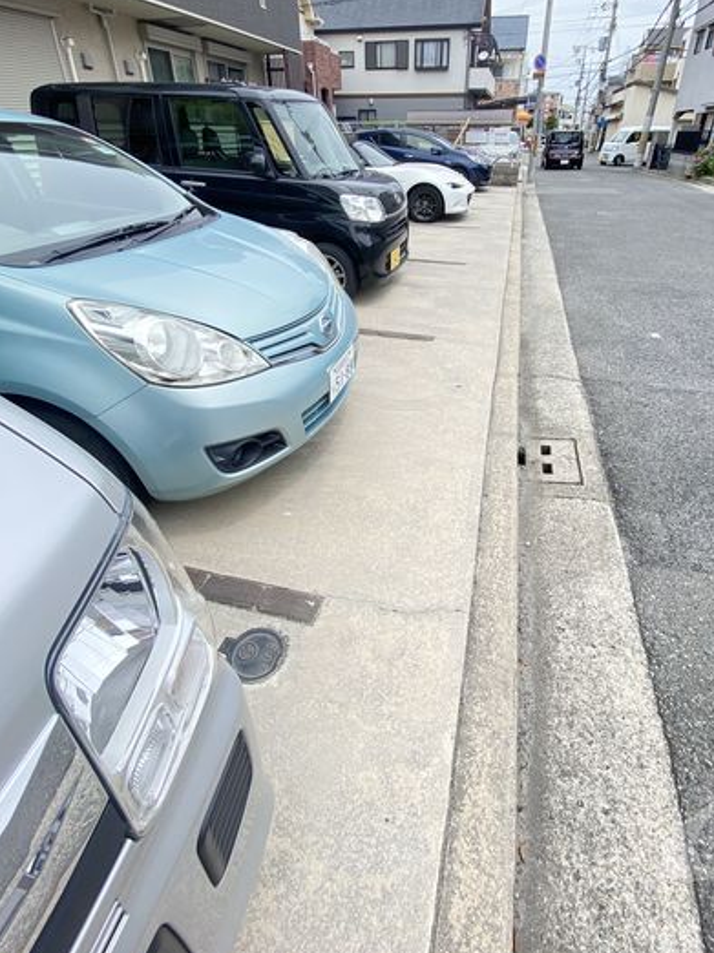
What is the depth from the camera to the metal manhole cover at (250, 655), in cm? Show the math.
Edges: (220, 649), (287, 649)
Real span across the view ≈ 20.5 cm
Span in the image = 287 - 220 = 67 px
Focal length ≈ 540 px
Distance = focal length × real span / span in the image = 540 × 20.5 / 67 = 165.2 cm
